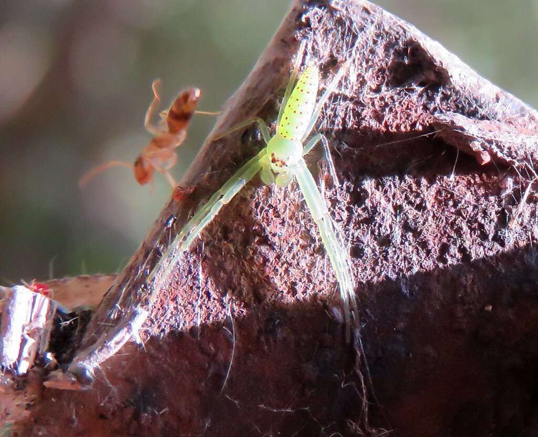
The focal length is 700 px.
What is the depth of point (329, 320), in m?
0.029
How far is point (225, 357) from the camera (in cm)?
2.9
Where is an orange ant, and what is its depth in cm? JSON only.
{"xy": [160, 138], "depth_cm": 4.2}
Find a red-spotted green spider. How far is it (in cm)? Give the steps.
Pixel: (286, 169)
Edge pixels: (303, 44), (348, 324)
Size in the image = √((348 - 303)² + (324 - 44)²) = 284 px
Actual size ≈ 1.2 cm
Depth = focal length × actual size / size in the image = 700 × 1.2 / 284 = 3.0 cm
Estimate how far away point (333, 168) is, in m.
0.031
